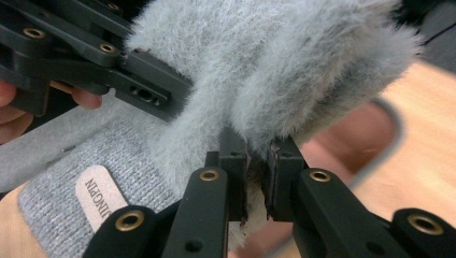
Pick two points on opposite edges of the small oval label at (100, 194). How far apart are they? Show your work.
Actual size ≈ 4.7 cm
Edges: (81, 205), (117, 185)
Size in pixels = √((117 − 81)² + (205 − 185)²) = 41 px
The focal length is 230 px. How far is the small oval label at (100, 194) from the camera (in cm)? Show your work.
Distance from the camera = focal length × actual size / size in pixels = 230 × 4.7 / 41 = 26.4 cm
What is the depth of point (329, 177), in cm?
6.9
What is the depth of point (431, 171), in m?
0.245
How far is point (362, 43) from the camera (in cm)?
7.7
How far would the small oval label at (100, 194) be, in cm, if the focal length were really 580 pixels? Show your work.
Distance from the camera = focal length × actual size / size in pixels = 580 × 4.7 / 41 = 66.5 cm
